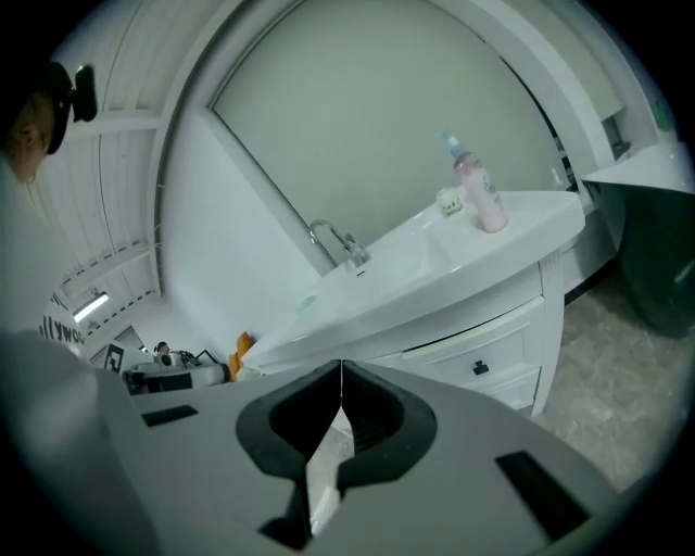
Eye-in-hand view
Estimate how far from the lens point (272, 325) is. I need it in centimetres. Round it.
125 centimetres.
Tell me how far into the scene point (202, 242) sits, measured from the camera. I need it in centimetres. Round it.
114 centimetres.
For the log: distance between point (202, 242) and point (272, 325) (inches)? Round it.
37 inches.
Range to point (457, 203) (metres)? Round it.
0.42 metres.
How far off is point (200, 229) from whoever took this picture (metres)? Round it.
1.08 metres.
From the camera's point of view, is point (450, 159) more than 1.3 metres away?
Nope.
